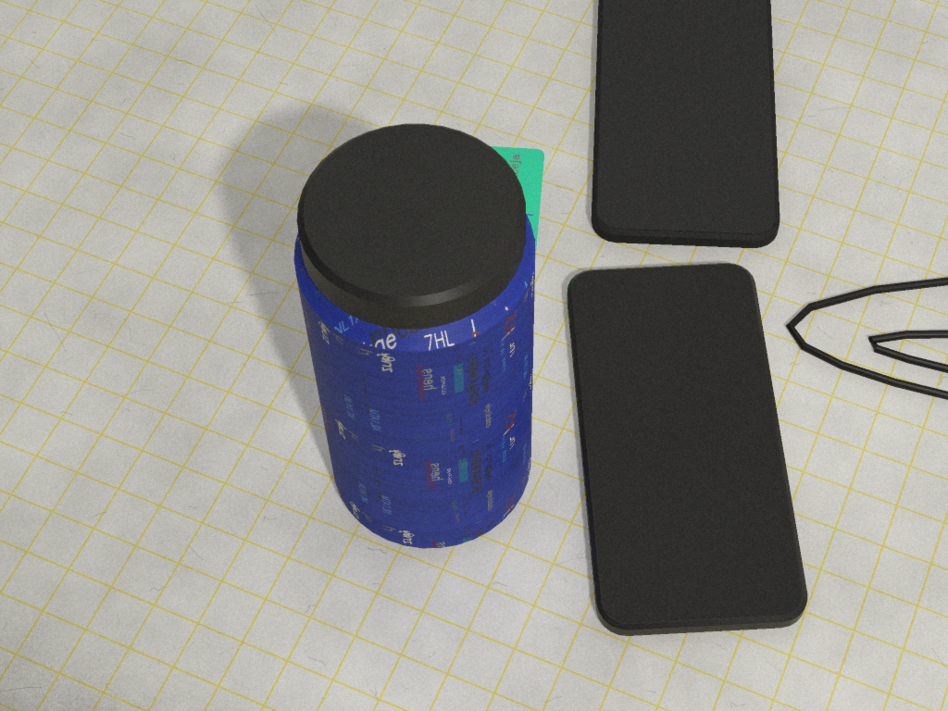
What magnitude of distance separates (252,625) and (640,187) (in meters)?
0.225

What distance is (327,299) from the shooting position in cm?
46.9

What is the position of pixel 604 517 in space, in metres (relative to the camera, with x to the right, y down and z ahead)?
(0.044, 0.055, 0.571)

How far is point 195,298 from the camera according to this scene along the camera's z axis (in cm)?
63.3

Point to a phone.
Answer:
(682, 453)

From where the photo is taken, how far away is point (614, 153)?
2.152 feet

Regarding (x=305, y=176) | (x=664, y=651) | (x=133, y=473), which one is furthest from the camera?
(x=305, y=176)

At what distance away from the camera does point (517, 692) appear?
547mm

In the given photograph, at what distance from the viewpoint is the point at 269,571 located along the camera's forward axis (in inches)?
22.51

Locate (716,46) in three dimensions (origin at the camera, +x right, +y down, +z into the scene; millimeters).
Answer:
(99, -126, 685)

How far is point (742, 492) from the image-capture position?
575 millimetres

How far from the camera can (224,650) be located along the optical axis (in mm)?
557

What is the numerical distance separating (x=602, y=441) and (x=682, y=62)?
0.592 feet

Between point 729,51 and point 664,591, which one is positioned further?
point 729,51

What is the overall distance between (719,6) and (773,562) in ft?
0.832

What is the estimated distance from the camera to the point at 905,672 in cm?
54.8

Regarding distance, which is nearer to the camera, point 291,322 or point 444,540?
point 444,540

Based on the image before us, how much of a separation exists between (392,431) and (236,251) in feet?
0.552
